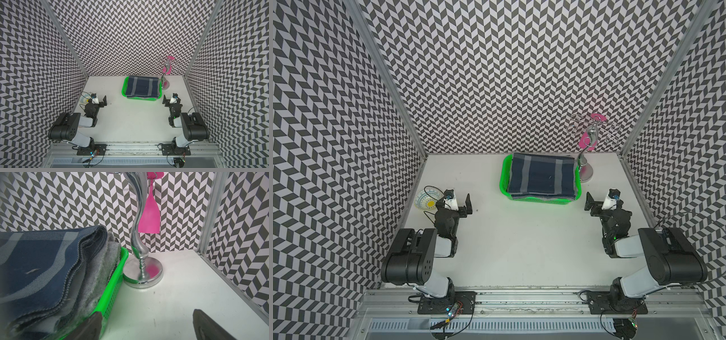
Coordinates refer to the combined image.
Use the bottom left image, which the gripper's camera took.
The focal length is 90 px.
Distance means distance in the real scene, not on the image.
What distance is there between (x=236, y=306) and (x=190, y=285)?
0.103 meters

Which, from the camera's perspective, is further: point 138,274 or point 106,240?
point 138,274

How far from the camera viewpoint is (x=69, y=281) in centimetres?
12.0

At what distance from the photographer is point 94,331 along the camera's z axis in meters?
0.081

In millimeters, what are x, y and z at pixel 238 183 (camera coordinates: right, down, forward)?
(319, -219, 296)

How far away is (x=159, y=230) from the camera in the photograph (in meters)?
0.334

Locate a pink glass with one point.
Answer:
[149, 215]

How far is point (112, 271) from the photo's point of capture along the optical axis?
0.669 feet

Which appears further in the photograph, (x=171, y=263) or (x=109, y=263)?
(x=171, y=263)

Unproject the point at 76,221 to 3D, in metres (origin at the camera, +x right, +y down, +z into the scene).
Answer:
(-0.262, -0.145, 0.409)

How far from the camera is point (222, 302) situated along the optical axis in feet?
0.785

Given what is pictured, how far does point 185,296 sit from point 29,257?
0.365m

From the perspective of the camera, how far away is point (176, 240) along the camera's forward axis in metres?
0.459

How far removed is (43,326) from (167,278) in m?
0.298

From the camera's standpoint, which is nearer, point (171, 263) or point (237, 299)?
point (237, 299)

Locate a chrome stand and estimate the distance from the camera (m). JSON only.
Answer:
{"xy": [142, 272], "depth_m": 0.322}

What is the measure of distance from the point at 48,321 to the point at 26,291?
5.8 cm

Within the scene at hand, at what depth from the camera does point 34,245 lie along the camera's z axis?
0.629ft

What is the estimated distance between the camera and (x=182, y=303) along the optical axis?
24.3 cm
